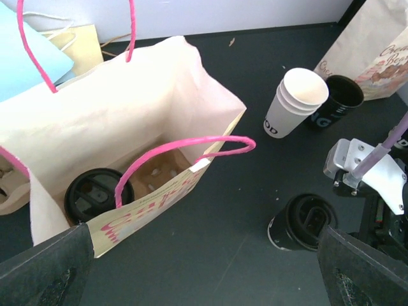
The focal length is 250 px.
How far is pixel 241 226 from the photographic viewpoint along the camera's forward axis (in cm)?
46.8

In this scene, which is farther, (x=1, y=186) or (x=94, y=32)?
(x=94, y=32)

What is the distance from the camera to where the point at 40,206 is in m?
0.189

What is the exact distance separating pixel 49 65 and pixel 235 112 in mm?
411

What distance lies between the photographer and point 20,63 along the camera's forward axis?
1.491ft

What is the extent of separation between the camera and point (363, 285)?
0.070 meters

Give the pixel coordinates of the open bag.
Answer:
(137, 217)

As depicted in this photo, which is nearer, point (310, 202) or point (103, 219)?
point (103, 219)

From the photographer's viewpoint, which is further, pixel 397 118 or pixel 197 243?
pixel 397 118

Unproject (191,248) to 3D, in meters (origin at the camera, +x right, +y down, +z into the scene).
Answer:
(-0.025, 0.165, 0.435)

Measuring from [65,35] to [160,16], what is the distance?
0.228 meters

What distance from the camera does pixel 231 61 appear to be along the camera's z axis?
26.12 inches

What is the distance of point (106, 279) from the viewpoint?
1.295ft

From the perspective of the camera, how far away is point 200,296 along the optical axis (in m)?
0.405

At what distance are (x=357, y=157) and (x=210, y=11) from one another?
1.881 feet

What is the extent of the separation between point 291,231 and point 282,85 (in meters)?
0.259

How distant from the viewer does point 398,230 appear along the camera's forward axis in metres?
0.237

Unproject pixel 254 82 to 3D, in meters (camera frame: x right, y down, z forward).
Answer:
(0.126, -0.187, 0.642)
